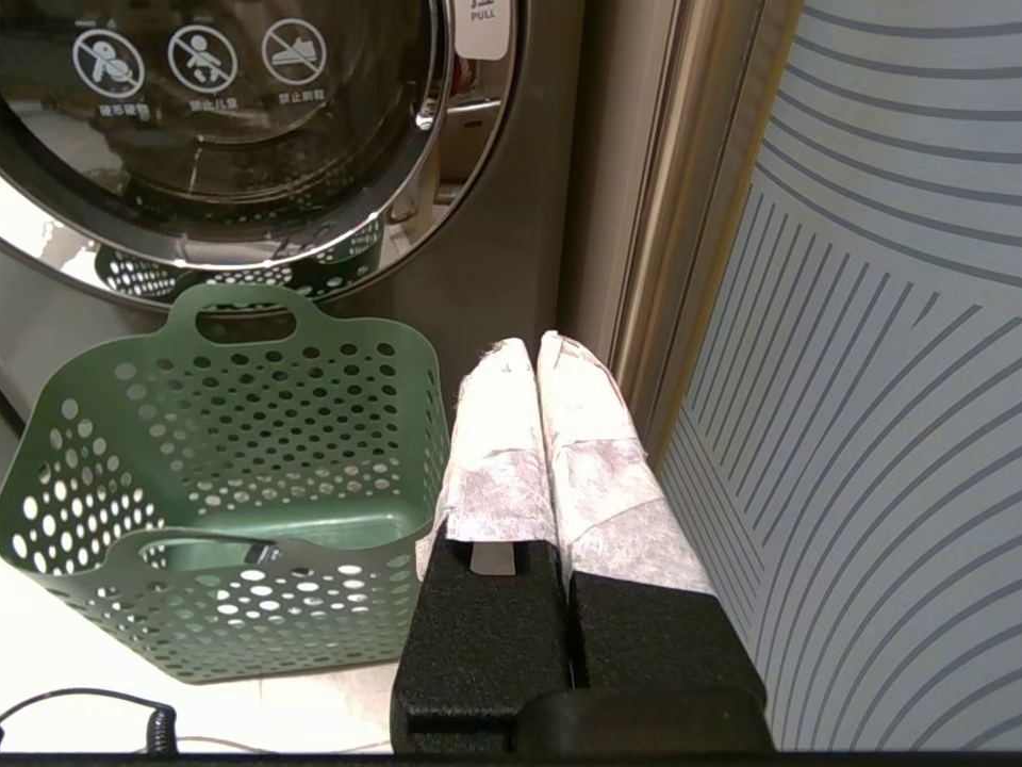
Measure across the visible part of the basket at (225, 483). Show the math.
Actual span ≈ 40.8 cm
Endpoints: (170, 675), (282, 287)
Span in the image = √((282 - 170)² + (675 - 287)²) = 404 px
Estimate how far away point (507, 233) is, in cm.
75.5
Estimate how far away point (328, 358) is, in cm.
73.5
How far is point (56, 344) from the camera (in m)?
0.731
